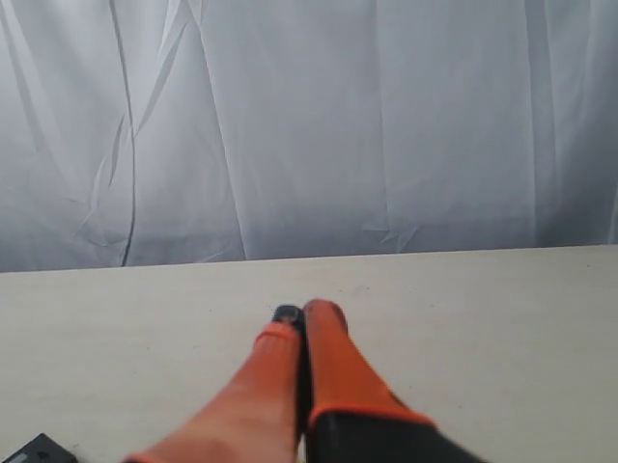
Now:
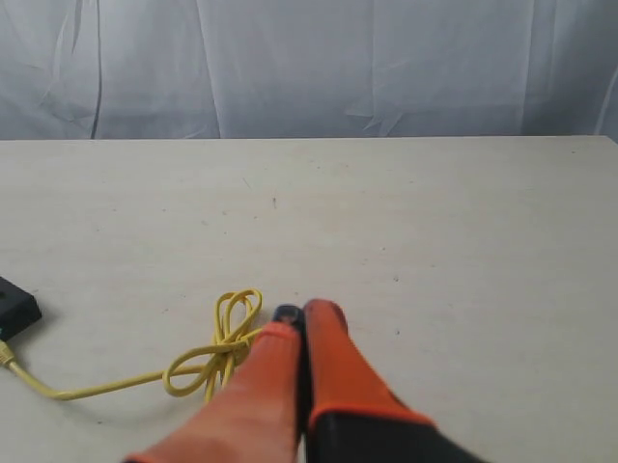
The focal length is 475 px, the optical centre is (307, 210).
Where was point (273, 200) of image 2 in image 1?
hidden
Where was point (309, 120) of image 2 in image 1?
[328, 235]
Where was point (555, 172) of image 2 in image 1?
[573, 289]
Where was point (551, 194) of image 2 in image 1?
[572, 316]
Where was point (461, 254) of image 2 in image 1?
[487, 391]
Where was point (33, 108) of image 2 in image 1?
[71, 235]
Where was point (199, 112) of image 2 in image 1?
[224, 232]
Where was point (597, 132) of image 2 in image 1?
[610, 241]
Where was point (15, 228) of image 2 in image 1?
[55, 371]
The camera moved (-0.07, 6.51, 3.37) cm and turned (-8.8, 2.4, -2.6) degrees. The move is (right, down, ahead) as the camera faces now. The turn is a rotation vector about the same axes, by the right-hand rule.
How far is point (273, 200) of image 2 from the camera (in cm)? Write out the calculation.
Same point in image 1: hidden, so can't triangulate
Depth by eye ≈ 54.8 cm
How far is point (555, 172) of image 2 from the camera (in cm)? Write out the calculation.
Same point in image 1: (573, 289)
Lens distortion: small
Without the rotation = (573, 289) rotated by (8.8, -2.4, 2.6) degrees = (542, 225)
Parallax in y = 225 − 172 = 53 px
Pixels from centre = 225 − 210 = 15 px
Depth = (focal length × move down − pixels from centre × move ahead) / parallax = (475 × 6.51 − 15 × 3.37) / 53 = (3092.25 − 50.55) / 53 = 3041.7 / 53 = 57.4 cm
